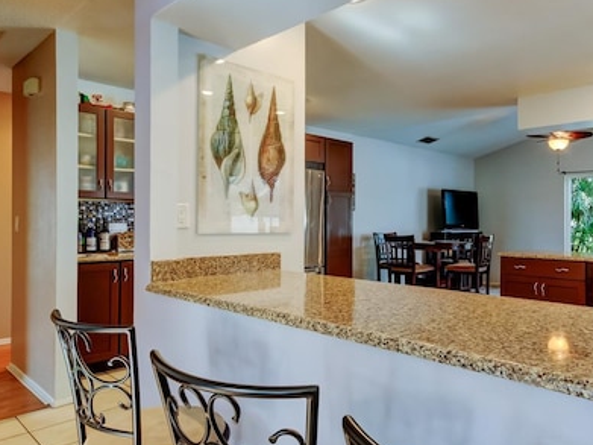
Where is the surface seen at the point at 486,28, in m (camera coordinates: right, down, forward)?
(1.29, -1.32, 3.00)

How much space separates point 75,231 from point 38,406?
1133 mm

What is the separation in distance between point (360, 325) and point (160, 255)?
1184 mm

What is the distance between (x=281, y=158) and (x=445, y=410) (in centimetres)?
171

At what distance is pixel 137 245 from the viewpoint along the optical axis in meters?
2.18

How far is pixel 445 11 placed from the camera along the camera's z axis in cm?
283

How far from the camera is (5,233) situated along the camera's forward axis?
15.9 ft

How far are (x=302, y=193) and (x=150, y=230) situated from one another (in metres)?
0.88

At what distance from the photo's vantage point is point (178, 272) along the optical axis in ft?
7.05

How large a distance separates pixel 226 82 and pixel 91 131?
2.18m

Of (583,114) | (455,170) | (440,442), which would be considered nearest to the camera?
(440,442)

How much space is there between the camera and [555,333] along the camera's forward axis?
105 centimetres

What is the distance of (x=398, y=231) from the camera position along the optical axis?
7364 mm

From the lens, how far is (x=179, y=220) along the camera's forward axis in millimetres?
2182

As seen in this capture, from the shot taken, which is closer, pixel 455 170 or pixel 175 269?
pixel 175 269

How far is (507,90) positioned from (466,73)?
2.38ft

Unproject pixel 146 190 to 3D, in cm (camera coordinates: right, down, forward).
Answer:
(-63, -14, 210)

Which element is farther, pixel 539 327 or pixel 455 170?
pixel 455 170

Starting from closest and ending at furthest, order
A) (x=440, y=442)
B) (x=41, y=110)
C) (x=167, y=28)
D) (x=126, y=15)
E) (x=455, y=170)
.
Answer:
(x=440, y=442) < (x=167, y=28) < (x=126, y=15) < (x=41, y=110) < (x=455, y=170)

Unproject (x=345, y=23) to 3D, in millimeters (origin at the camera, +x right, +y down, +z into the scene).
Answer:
(338, -1354, 3113)

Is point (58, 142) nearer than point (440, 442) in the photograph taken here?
No

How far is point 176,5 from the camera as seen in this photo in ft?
6.34

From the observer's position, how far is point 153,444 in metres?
1.43
